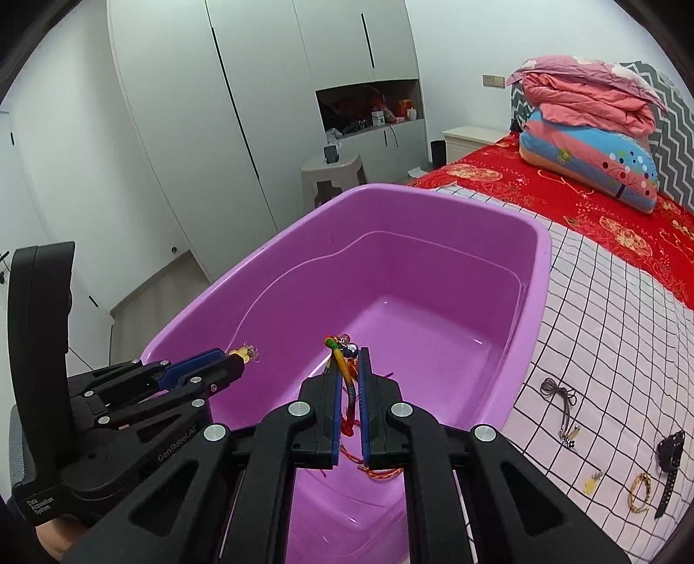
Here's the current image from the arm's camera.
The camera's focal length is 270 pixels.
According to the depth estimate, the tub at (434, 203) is 0.283 m from the camera.
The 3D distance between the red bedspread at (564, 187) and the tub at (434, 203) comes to 0.819 m.
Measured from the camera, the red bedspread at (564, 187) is 0.658 m away.
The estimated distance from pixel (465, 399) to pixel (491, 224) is 0.205 m.
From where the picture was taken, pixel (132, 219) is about 1.359 m away.
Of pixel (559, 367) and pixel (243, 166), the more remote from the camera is pixel (243, 166).
